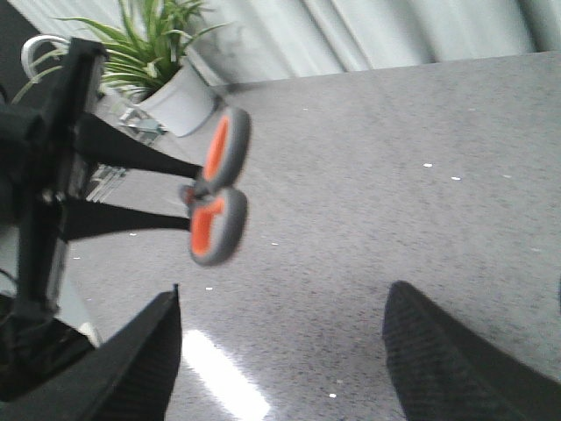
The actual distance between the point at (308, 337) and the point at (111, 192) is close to 86.7 centimetres.
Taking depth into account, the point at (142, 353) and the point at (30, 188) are 18.2 centimetres apart.
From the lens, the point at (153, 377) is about 9.1 centimetres away.
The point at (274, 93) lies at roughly 96.0 centimetres from the camera.
